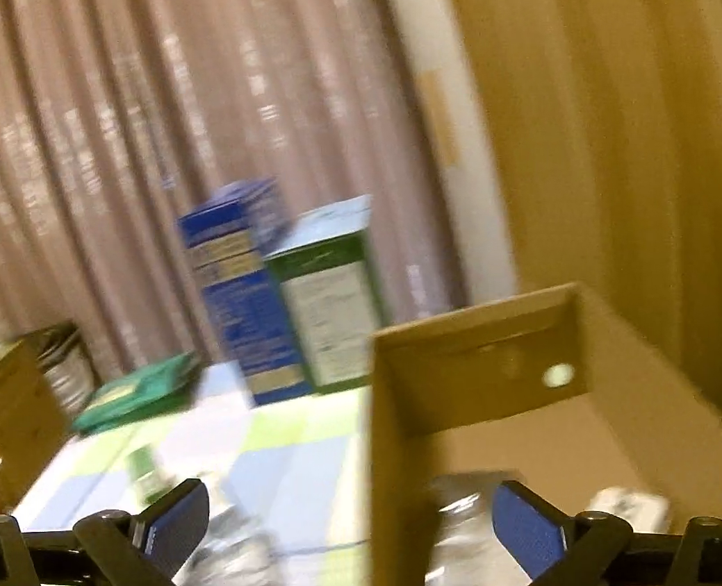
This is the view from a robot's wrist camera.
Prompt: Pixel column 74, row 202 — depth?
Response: 160.5 cm.

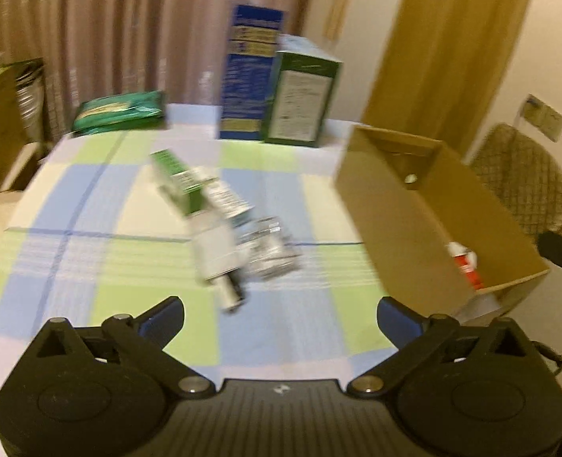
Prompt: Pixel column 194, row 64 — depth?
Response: 129.5 cm.

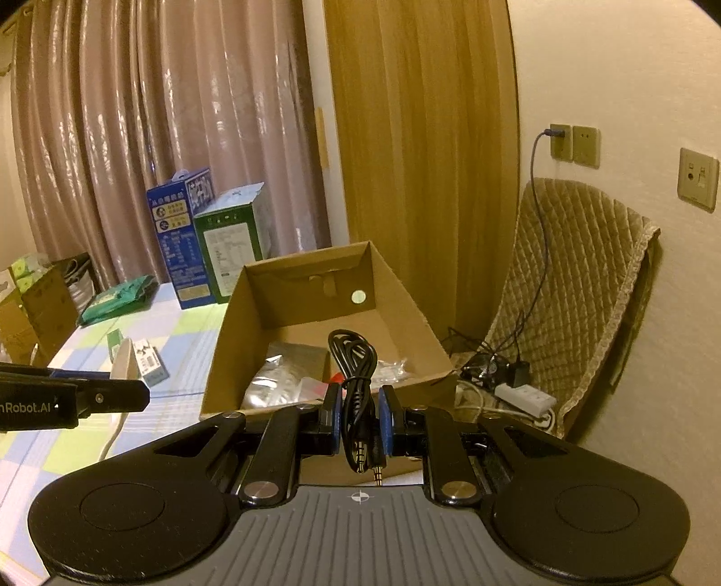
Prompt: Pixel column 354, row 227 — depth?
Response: 84.1 cm.

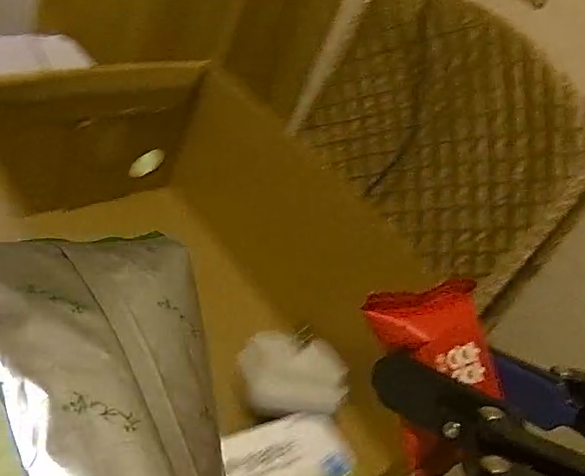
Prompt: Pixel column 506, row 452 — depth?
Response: 15.8 cm.

